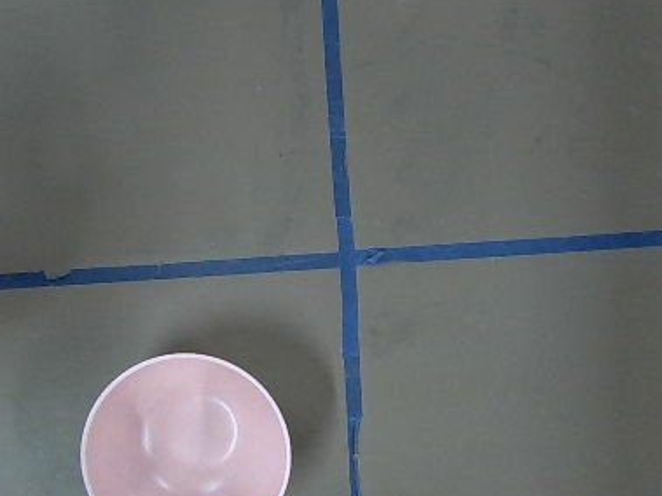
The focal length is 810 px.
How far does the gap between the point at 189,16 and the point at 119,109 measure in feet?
0.234

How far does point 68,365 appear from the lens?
0.507m

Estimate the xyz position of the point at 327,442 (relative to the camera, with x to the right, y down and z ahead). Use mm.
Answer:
(-2, 124, 514)

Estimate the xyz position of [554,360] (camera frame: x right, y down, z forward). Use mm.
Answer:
(141, 71, 515)

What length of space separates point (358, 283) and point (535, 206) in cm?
12.0

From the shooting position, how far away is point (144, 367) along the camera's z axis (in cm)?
47.9

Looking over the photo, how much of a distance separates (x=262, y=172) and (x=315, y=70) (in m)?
0.070

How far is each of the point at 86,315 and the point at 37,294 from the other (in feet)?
0.109

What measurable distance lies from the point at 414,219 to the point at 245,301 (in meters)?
0.118

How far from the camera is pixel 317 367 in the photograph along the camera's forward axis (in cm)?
51.2

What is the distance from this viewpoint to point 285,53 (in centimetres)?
50.3

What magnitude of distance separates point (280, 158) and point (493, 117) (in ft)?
0.441

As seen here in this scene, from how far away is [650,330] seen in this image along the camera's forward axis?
0.516m

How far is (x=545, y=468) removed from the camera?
0.517m

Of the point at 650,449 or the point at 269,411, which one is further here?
the point at 650,449

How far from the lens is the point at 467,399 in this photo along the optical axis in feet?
1.686

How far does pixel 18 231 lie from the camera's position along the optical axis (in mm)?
502

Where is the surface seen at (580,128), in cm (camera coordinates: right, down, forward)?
(15.5, -7.4, 51.0)

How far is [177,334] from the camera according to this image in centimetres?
50.9
